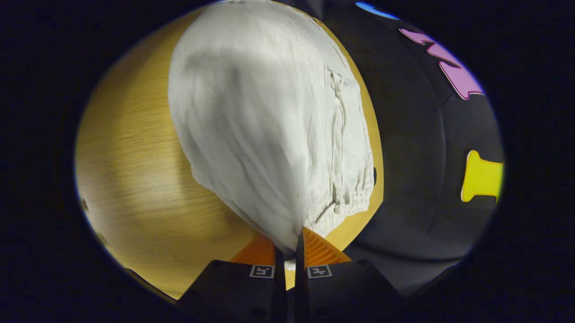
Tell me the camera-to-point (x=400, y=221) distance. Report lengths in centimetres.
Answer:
41 cm
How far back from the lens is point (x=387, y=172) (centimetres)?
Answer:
47 cm
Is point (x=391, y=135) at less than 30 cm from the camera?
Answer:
nope
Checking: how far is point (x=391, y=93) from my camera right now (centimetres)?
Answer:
38 cm
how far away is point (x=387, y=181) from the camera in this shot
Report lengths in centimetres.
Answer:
48 cm
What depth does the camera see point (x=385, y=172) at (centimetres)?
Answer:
48 cm
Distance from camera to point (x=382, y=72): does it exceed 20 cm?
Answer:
yep
